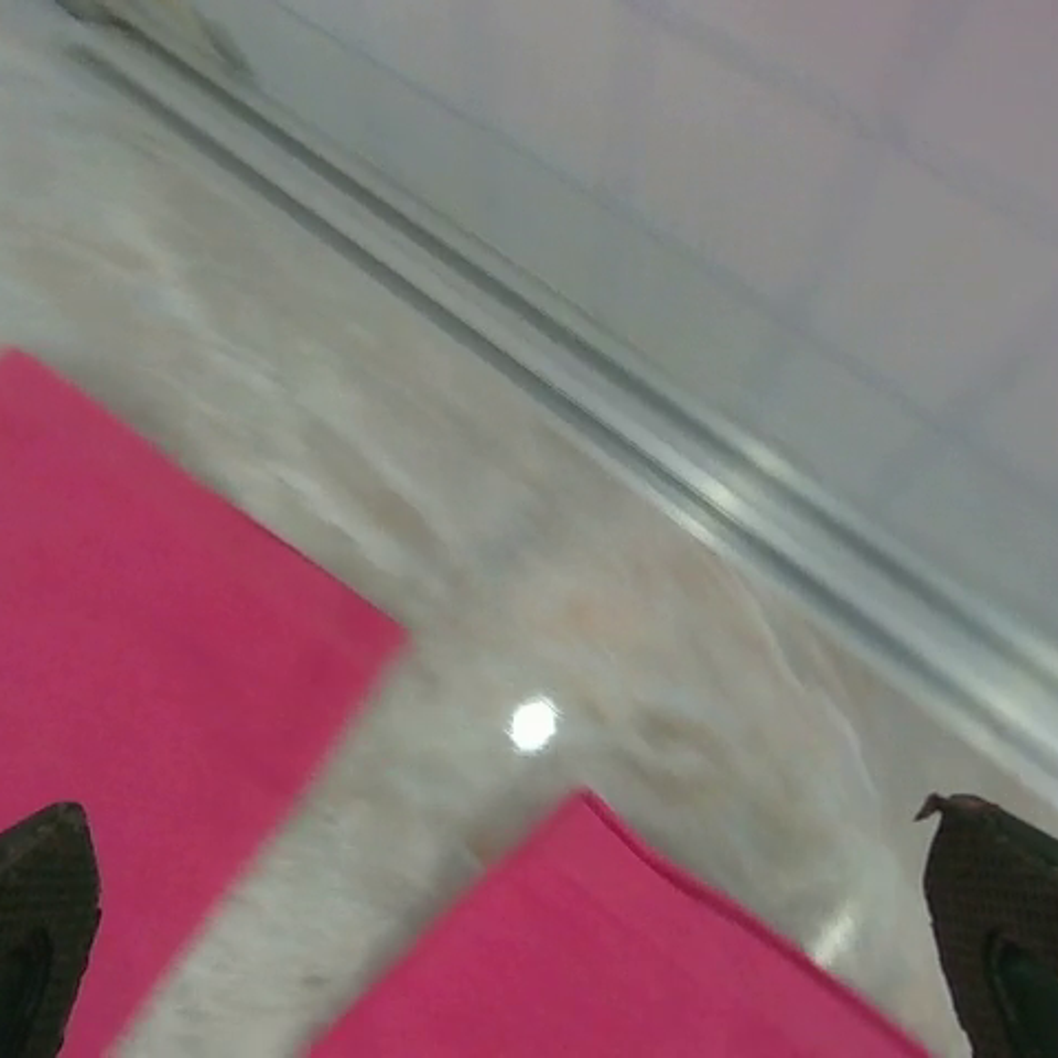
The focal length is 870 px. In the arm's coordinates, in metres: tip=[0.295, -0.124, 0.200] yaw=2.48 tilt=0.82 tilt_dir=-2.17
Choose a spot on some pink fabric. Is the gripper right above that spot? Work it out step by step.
Pink fabric: pixel (38, 618)
Where the gripper would land: (552, 859)
Error right in the image ≈ -0.181 m
Error up in the image ≈ 0.083 m
Image right, in the arm's axes = (cos(yaw), sin(yaw)) = (cos(2.48), sin(2.48)) = (-0.789, 0.614)
Image up, in the arm's axes = (-sin(yaw), cos(yaw)) = (-0.614, -0.789)
Move = error right * image right + error up * image up = -0.181 * (-0.789, 0.614) + 0.083 * (-0.614, -0.789) = (0.092, -0.177) m
New position = tip + move = (0.295, -0.124) + (0.092, -0.177) = (0.387, -0.301) m
Length of the move = sqrt(0.092^2 + (-0.177)^2) = 0.199 m
Lined up (within 0.02 m)? 0.199 >= 0.02, so no
